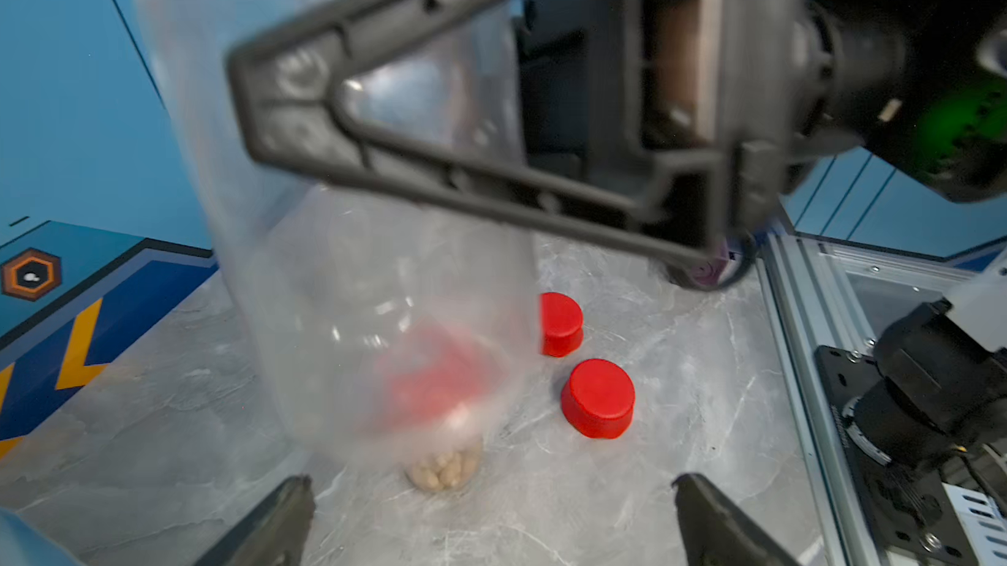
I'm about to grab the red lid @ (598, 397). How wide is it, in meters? 0.068 meters
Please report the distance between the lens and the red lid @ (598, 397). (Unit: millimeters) 395 millimeters
